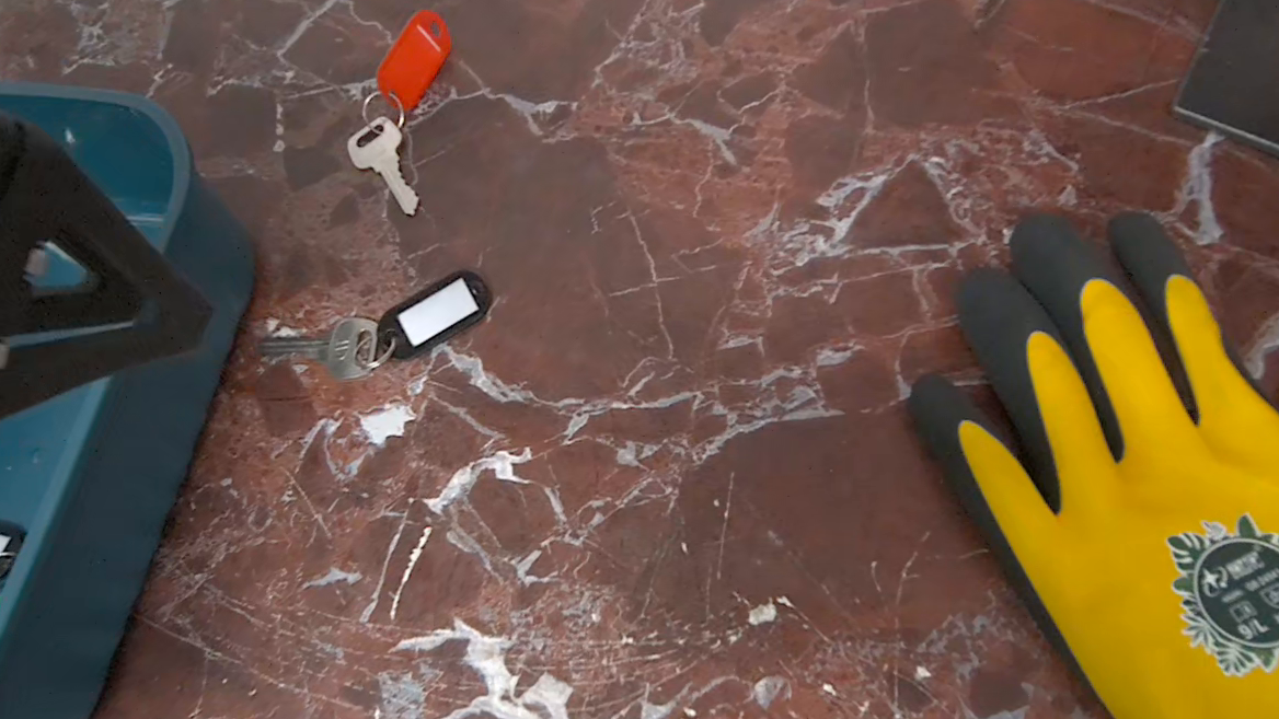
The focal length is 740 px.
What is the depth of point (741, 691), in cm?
24.1
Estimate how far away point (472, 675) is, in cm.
25.3
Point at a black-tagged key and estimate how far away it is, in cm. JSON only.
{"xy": [448, 308], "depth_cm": 30.2}
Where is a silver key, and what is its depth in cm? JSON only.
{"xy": [376, 148], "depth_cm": 33.9}
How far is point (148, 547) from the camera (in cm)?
27.1
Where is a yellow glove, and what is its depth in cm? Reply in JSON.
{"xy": [1244, 617], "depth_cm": 20.8}
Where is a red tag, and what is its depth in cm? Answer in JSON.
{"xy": [419, 51], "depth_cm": 34.4}
